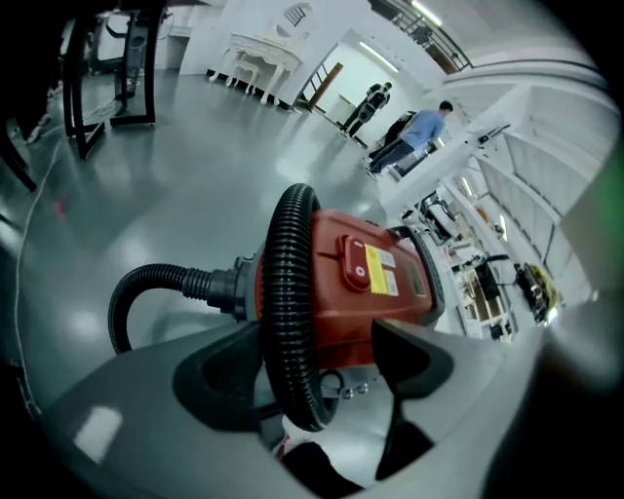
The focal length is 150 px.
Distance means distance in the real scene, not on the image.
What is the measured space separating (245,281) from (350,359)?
0.528 ft

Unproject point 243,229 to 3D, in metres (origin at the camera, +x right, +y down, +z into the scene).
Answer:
(-0.290, -0.076, 0.544)

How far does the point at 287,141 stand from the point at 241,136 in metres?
0.46

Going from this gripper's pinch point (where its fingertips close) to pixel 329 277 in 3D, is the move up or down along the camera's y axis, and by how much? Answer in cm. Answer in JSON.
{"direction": "up", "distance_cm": 2.9}

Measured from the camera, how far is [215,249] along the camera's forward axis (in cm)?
45.0

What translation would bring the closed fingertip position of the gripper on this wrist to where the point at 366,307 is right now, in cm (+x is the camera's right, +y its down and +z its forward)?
(3.7, 0.1, 1.6)

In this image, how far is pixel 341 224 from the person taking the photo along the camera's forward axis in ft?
0.54

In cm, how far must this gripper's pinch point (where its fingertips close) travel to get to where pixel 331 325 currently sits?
0.9

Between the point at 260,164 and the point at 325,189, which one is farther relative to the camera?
the point at 325,189

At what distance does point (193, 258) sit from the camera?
392 millimetres

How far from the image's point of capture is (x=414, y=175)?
1315 millimetres

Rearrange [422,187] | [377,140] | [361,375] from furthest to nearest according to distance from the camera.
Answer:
[377,140] > [422,187] > [361,375]

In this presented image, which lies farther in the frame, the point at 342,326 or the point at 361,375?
the point at 361,375

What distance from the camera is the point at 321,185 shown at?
3.476ft

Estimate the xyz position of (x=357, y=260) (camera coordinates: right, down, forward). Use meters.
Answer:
(0.039, 0.011, 0.137)

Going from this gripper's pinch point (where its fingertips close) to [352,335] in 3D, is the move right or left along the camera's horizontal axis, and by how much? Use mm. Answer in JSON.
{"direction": "right", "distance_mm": 23}

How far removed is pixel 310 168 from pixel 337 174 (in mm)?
373

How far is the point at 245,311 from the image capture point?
0.554 feet

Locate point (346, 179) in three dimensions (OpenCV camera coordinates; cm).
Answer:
(31.3, -72.3, 144.0)

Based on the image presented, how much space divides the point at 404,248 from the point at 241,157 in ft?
3.10

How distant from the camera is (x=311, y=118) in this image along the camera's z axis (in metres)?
2.28

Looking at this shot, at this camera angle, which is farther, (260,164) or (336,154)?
(336,154)

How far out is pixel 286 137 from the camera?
1.18m

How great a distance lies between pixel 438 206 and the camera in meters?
1.03

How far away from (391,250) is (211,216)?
60.1 centimetres

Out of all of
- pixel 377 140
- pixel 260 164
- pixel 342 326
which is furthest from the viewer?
pixel 377 140

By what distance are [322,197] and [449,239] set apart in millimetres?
1193
